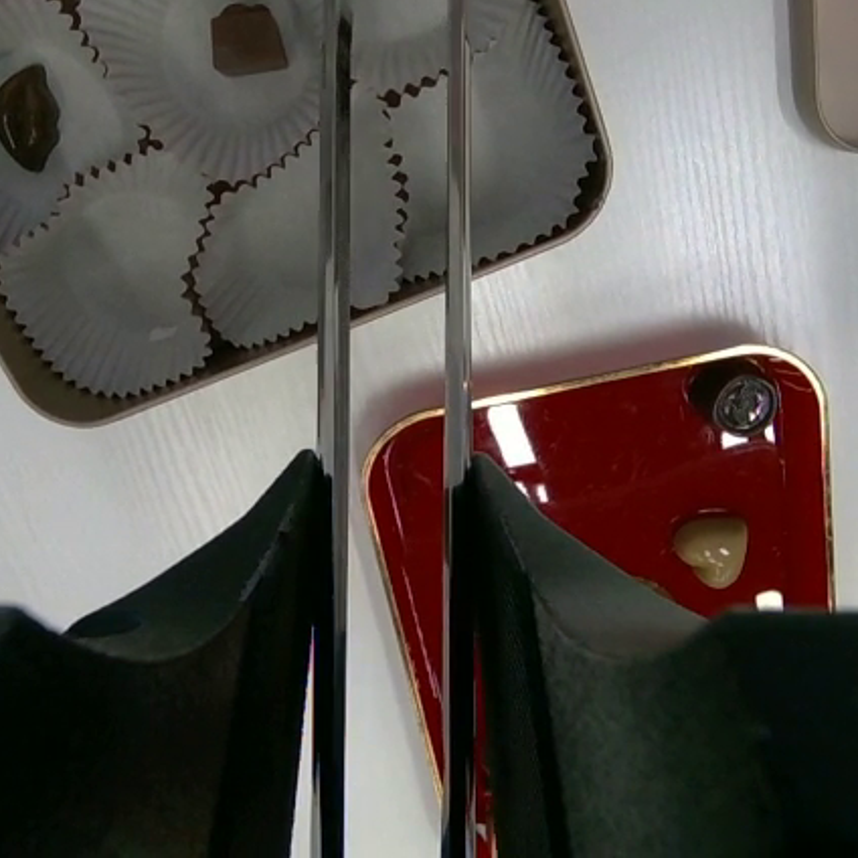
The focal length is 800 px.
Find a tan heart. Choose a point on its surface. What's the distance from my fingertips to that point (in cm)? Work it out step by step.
Where the fingertips would meet: at (392, 474), depth ≈ 14.9 cm
Tan heart: at (707, 543), depth ≈ 30.4 cm
Ahead = object depth − fingertip depth = 30.4 − 14.9 = 15.5 cm
Right of the fingertips ≈ 11.7 cm
Down from the fingertips ≈ 4.6 cm
Distance = √(ahead² + right² + down²) = √(15.5² + 11.7² + 4.6²) = 20.0 cm
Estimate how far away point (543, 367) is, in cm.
29.2
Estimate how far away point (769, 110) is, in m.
0.266
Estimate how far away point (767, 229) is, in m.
0.278
